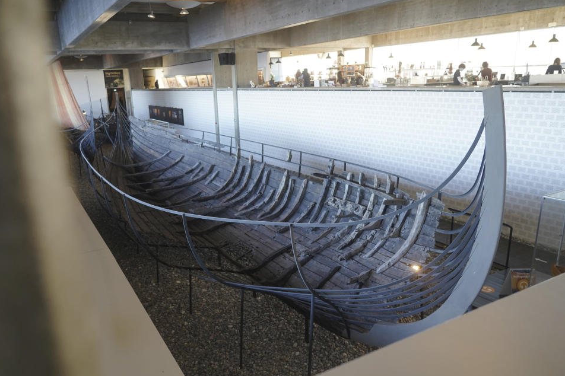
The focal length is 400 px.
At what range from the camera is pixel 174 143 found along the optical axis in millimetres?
9185

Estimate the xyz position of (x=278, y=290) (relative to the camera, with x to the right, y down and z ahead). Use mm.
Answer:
(-36, 962, 3797)

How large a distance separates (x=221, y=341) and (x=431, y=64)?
13145 millimetres

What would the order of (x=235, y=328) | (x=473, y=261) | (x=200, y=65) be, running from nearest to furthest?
(x=473, y=261), (x=235, y=328), (x=200, y=65)

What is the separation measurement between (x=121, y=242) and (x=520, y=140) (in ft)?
20.6

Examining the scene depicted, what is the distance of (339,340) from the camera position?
400cm

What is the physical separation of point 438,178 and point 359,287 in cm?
354

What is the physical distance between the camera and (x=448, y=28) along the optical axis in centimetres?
1277

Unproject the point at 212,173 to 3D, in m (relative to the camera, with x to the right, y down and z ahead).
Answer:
(-1.34, -0.28, 7.69)

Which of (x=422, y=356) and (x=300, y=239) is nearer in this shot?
(x=422, y=356)

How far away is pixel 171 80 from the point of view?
73.9 feet

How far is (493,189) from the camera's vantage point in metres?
2.43

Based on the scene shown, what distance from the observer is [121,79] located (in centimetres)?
2495

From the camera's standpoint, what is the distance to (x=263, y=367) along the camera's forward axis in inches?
142

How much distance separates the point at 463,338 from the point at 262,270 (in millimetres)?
3836

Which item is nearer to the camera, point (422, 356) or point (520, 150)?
point (422, 356)

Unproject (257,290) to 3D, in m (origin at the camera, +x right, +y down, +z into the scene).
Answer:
(-0.24, 0.99, 3.87)

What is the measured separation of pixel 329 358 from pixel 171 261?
9.62ft

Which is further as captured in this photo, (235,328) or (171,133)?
(171,133)

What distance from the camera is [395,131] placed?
7448 millimetres

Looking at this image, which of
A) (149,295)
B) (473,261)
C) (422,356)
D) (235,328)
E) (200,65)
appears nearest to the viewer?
(422,356)

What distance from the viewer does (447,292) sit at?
300cm

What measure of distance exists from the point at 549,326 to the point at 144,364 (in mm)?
1300
